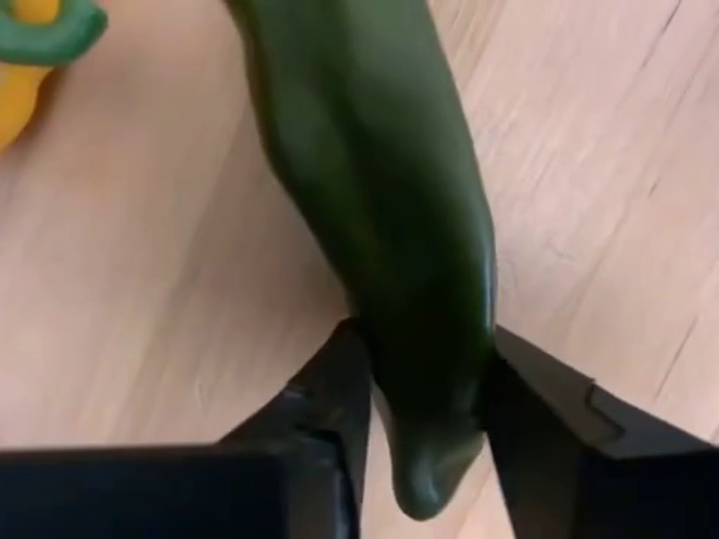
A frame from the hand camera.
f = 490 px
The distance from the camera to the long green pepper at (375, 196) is 8.6 cm.
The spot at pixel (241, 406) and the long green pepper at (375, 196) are 6.9 cm apart.
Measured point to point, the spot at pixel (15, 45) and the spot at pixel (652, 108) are 13.0 cm apart.
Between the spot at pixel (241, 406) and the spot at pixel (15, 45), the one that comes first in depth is the spot at pixel (15, 45).
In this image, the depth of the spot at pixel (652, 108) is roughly 11.2 cm.
